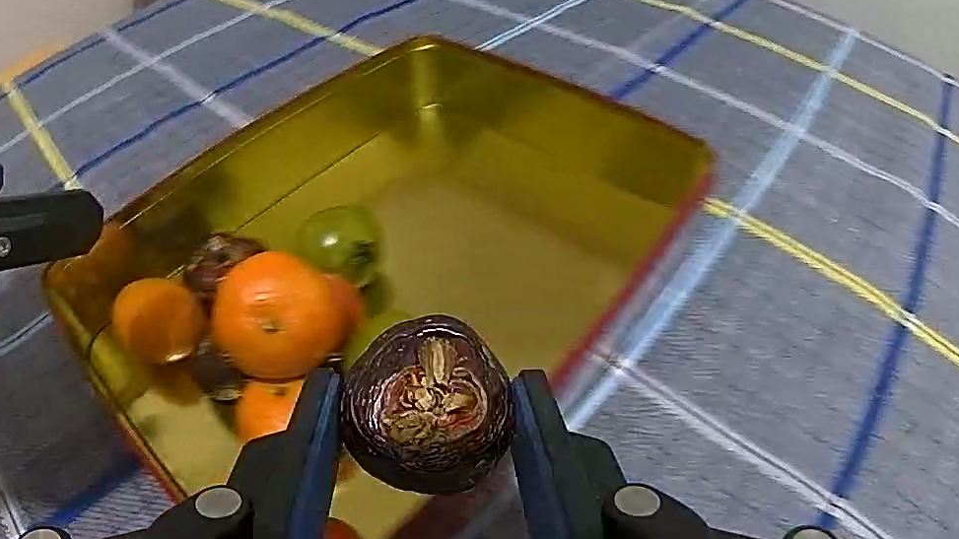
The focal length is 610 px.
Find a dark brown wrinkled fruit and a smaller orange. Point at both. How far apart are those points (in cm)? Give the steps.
Dark brown wrinkled fruit: at (425, 414), depth ≈ 10.7 cm
Smaller orange: at (157, 316), depth ≈ 21.8 cm
Difference in the image plane ≈ 10.4 cm
Depth difference = 21.8 - 10.7 = 11.1 cm
Distance = sqrt(difference in the image plane^2 + depth difference^2) = sqrt(10.4^2 + 11.1^2) = 15.2 cm
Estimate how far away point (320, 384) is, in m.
0.110
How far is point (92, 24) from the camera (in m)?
1.463
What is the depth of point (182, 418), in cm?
21.7
